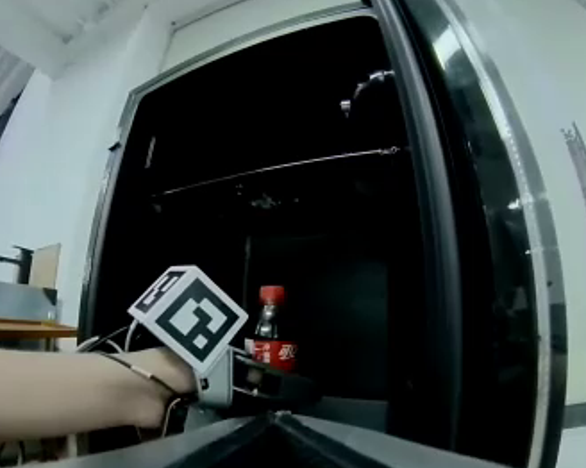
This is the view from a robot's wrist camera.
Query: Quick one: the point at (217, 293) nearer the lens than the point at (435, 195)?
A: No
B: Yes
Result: A
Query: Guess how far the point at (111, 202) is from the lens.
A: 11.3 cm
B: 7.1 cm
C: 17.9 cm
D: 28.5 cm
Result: D
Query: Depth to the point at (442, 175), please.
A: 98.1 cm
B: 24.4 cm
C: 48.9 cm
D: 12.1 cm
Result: D
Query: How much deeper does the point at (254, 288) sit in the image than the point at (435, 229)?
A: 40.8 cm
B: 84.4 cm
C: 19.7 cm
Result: A
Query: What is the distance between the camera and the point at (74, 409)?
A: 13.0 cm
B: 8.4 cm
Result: A
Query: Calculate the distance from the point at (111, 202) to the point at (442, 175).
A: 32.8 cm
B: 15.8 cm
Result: A
